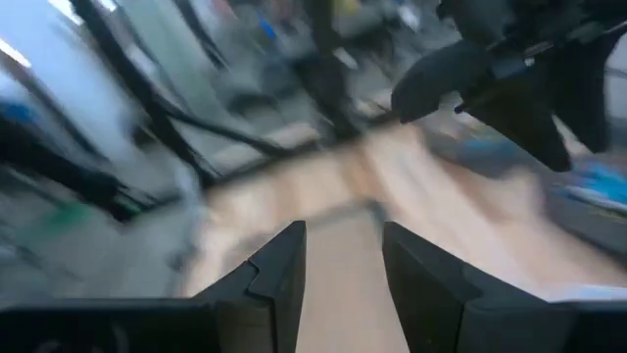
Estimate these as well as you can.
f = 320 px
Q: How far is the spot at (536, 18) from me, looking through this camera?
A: About 19.8 centimeters.
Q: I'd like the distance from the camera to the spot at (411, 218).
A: 48.8 centimeters.
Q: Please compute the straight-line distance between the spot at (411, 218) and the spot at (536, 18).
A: Around 33.2 centimeters.
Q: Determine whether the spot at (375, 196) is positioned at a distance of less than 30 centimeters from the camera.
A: No.
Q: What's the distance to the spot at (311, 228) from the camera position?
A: 54.8 centimeters, roughly.
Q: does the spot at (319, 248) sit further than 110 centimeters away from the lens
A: No.
